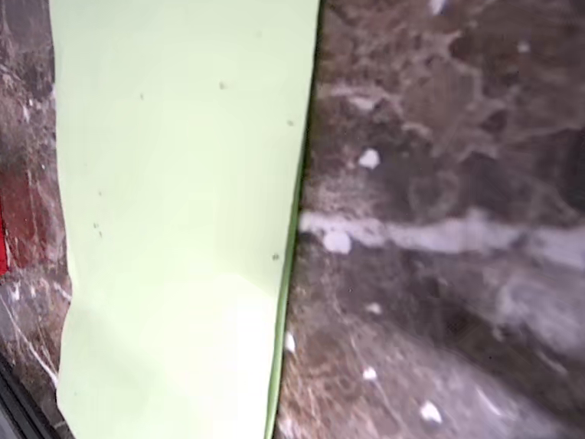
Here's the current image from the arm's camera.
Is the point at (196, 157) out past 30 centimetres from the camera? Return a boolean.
false

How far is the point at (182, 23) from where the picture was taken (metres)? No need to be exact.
Around 0.15 metres.

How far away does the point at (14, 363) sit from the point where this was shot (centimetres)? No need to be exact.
It's roughly 37 centimetres from the lens.

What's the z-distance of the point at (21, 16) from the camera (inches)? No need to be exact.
Around 9 inches.

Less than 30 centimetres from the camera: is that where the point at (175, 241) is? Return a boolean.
true

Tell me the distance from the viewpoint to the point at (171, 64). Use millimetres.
It's 158 millimetres away.

